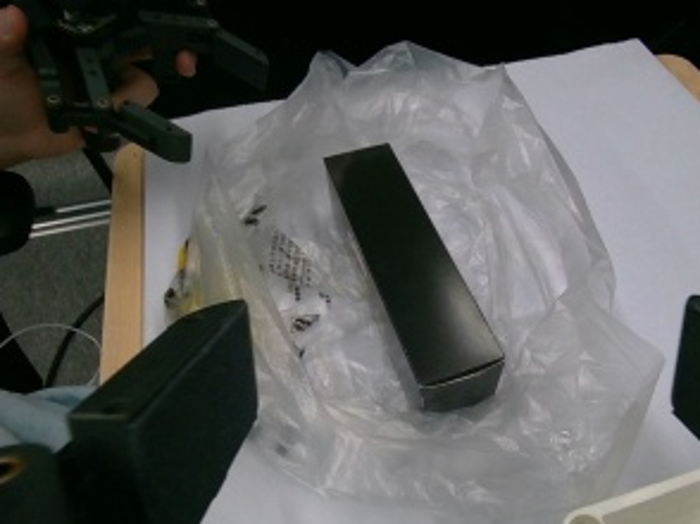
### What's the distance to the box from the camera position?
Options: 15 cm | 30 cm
30 cm

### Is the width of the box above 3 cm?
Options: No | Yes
Yes

